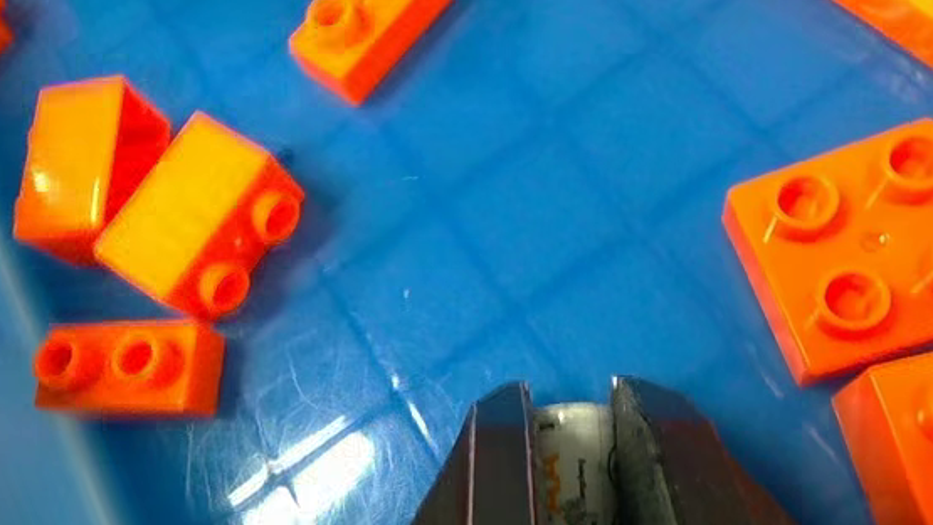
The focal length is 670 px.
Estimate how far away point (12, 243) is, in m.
0.140
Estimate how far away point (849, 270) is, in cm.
9.7
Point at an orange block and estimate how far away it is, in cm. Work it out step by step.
Location: (873, 248)
Edges: (838, 150), (908, 347)
Span in pixels = √((908 − 838)² + (347 − 150)²) = 209 px
True span ≈ 3.3 cm
Depth = focal length × true span ÷ span in pixels = 670 × 3.3 ÷ 209 = 10.6 cm
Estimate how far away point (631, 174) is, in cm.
12.4
